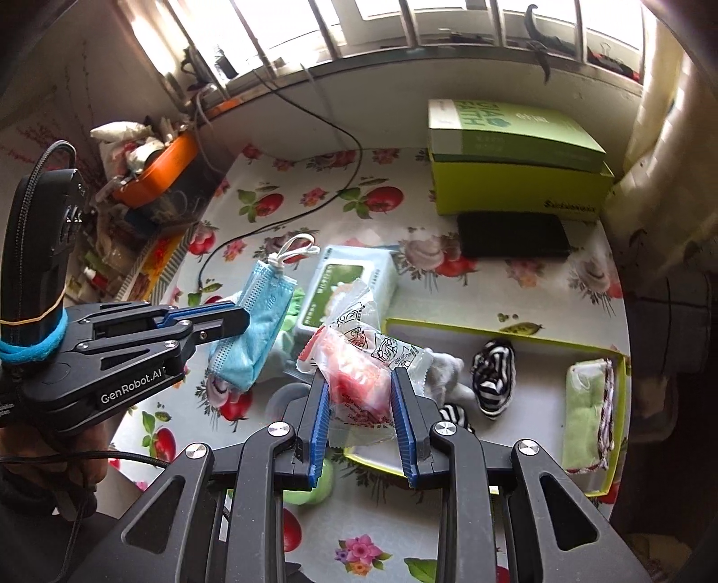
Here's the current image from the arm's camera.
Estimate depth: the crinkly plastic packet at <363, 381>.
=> approximately 4.4 in
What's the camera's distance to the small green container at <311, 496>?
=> approximately 8.1 in
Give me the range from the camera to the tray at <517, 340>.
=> approximately 9.7 in
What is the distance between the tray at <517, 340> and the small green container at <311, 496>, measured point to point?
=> approximately 9.9 in
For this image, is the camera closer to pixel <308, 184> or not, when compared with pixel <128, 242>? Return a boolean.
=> true
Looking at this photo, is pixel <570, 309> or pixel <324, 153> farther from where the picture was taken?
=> pixel <324, 153>
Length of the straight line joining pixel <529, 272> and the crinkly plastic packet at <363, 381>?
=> approximately 11.8 in
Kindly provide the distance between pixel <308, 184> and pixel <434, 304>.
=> approximately 14.7 in
